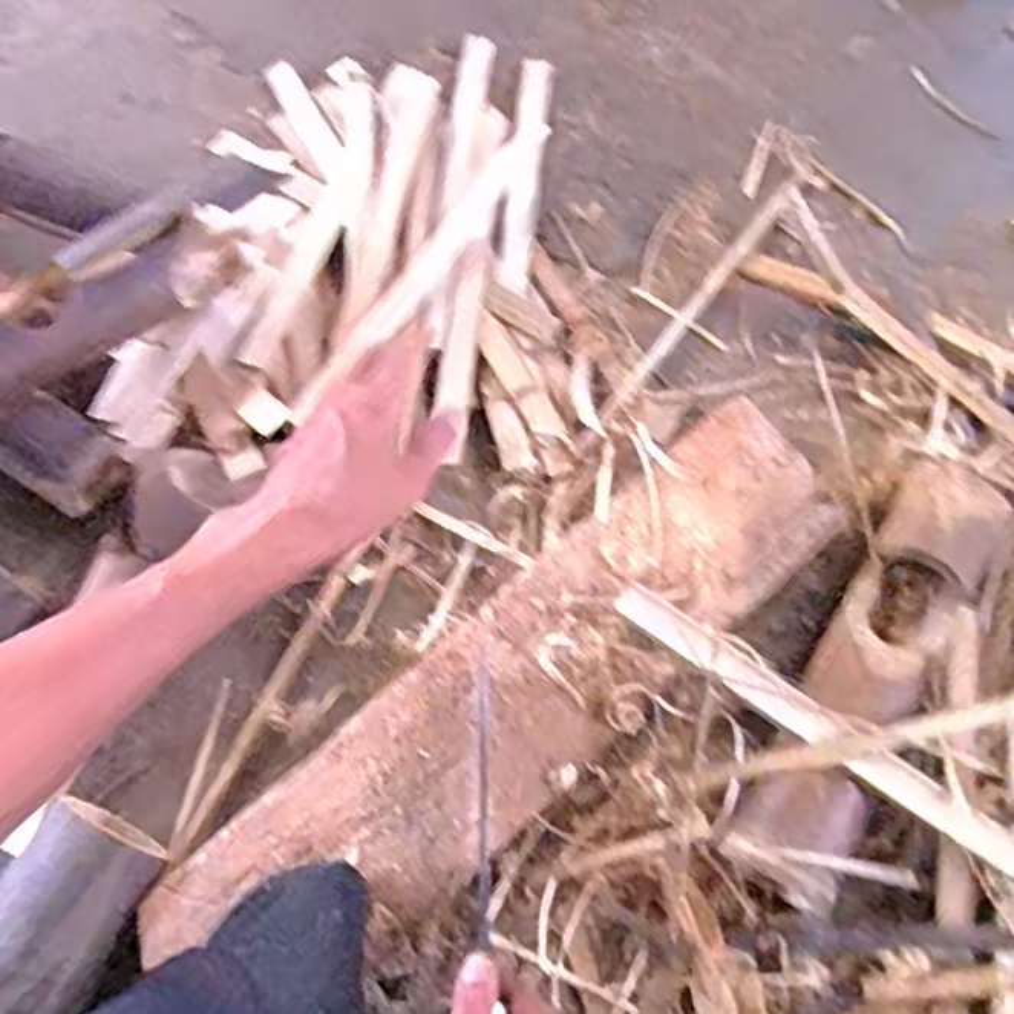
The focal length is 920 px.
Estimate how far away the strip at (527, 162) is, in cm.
77.7
